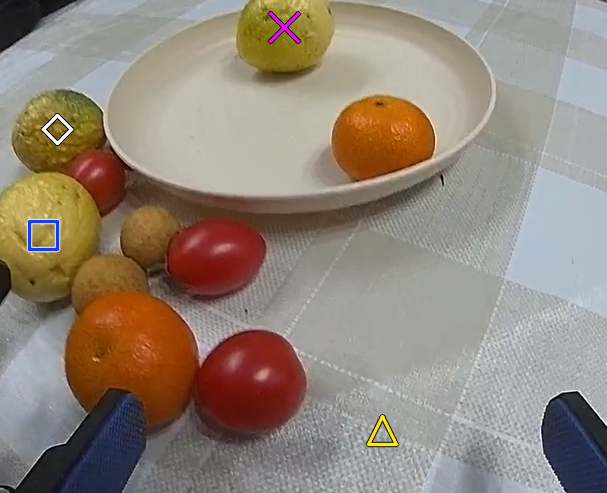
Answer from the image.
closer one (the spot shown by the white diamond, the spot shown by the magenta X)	the spot shown by the white diamond
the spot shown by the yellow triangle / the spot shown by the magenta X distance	0.226 m
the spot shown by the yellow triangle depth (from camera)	0.148 m
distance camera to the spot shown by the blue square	0.163 m
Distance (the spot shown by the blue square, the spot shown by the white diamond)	0.082 m
